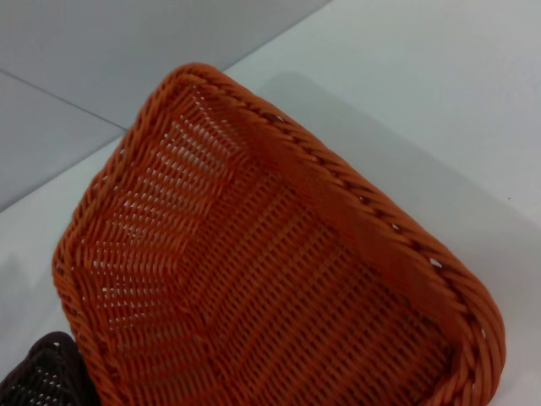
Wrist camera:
estimated 3D distance, point [259, 312] to point [123, 116] = 25cm
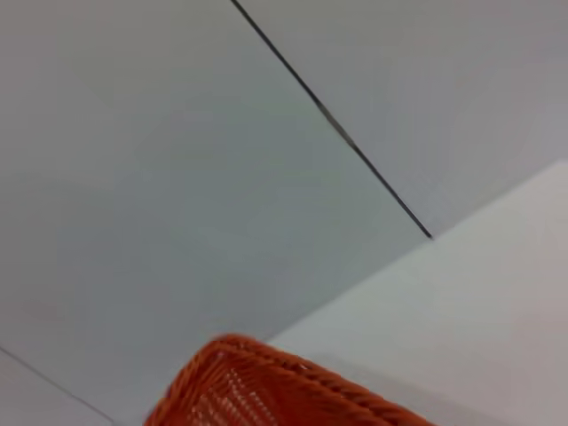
estimated 3D distance, point [168, 101] to point [185, 303] = 19cm
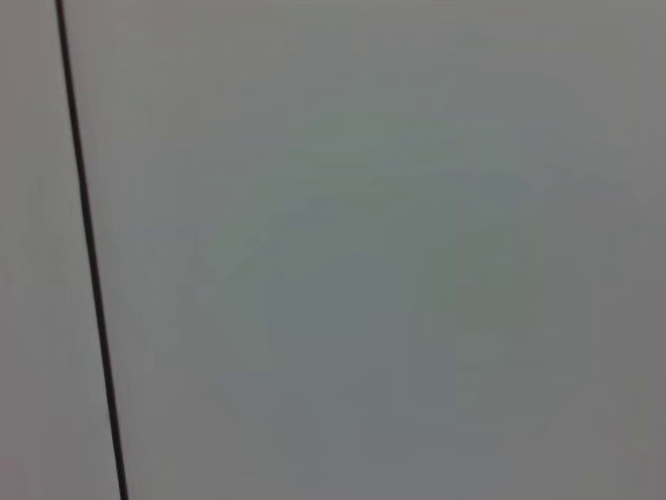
estimated 3D distance, point [446, 383] to point [95, 322] = 17cm
